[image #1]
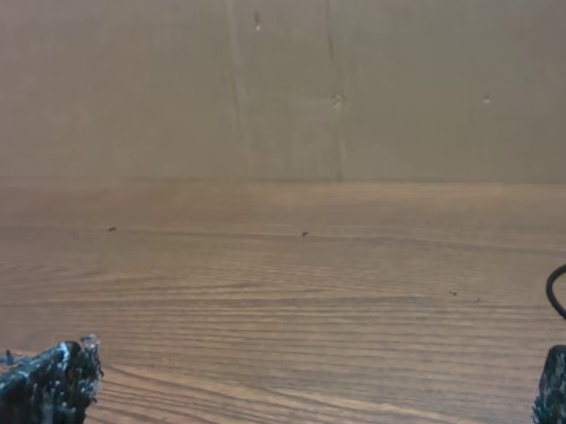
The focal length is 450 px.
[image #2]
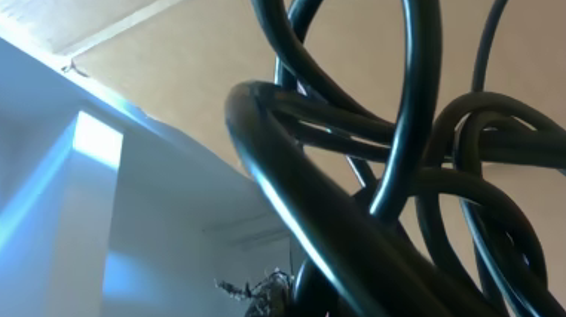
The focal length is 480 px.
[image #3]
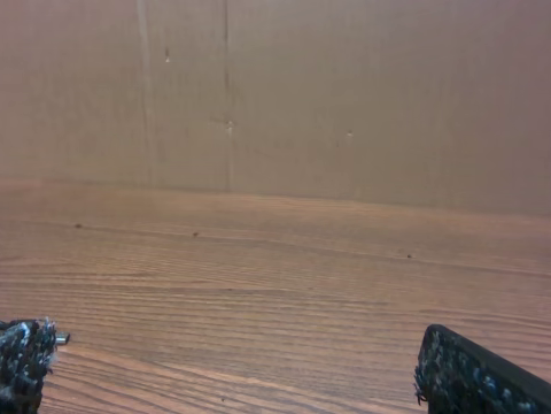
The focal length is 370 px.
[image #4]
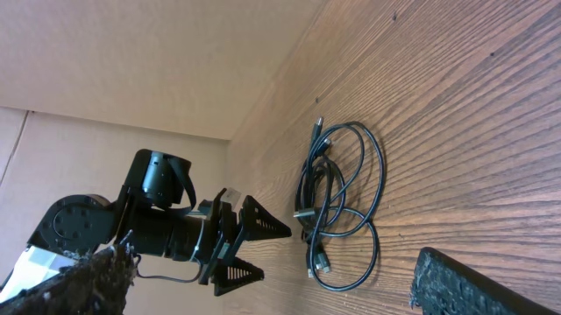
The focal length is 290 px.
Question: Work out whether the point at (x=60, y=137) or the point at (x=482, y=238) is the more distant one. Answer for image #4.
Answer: The point at (x=60, y=137)

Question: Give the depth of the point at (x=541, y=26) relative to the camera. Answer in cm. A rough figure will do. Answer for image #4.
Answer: Around 19cm

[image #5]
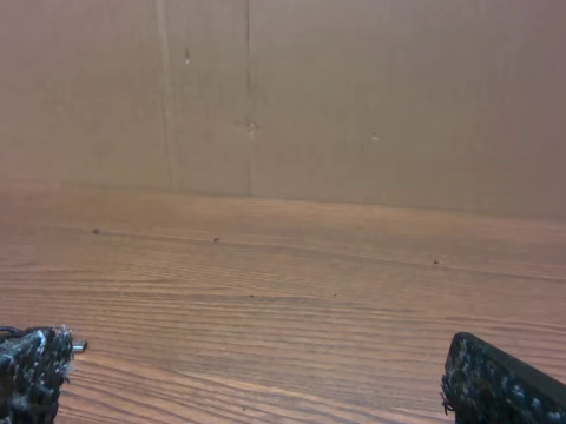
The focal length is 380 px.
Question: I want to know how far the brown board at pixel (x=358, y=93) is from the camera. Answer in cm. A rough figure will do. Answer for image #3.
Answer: Around 57cm

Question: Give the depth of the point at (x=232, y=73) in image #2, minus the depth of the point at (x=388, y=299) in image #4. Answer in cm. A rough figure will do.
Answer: 37cm

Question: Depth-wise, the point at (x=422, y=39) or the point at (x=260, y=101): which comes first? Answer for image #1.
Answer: The point at (x=422, y=39)

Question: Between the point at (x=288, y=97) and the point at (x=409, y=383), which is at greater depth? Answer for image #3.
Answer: The point at (x=288, y=97)

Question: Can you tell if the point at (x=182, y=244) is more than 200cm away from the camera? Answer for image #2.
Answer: Yep

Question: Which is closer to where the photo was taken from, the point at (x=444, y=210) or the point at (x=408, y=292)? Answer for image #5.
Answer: The point at (x=408, y=292)

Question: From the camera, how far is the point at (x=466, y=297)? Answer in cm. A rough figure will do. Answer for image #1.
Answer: Around 38cm

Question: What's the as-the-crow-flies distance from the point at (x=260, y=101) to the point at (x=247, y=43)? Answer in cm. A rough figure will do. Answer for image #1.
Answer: Around 8cm

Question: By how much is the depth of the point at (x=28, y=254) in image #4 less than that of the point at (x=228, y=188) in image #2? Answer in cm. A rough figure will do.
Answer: 356cm

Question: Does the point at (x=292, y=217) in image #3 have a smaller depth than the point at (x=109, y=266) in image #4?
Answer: Nope

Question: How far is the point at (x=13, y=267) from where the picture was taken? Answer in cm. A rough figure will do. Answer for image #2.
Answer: Around 273cm

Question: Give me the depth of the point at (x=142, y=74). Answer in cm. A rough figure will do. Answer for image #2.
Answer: Around 66cm

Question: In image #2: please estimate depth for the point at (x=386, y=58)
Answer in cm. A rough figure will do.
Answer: Around 64cm

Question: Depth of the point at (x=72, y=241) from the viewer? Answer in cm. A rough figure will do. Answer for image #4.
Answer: Around 31cm

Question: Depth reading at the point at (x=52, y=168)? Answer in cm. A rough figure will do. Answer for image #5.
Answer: Around 71cm

